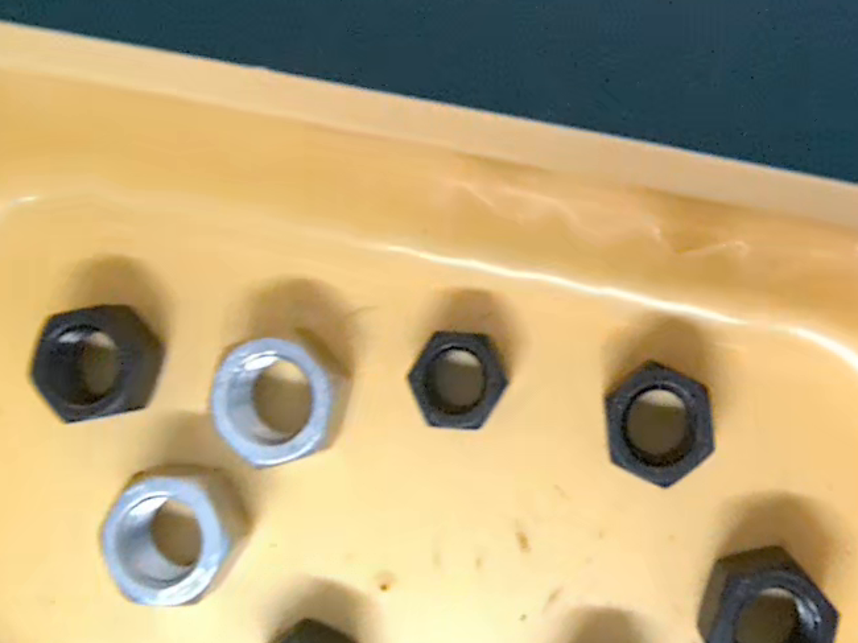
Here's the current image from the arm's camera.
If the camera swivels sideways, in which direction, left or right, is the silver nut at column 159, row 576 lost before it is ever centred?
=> right
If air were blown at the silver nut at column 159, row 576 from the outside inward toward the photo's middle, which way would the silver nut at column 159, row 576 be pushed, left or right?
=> right
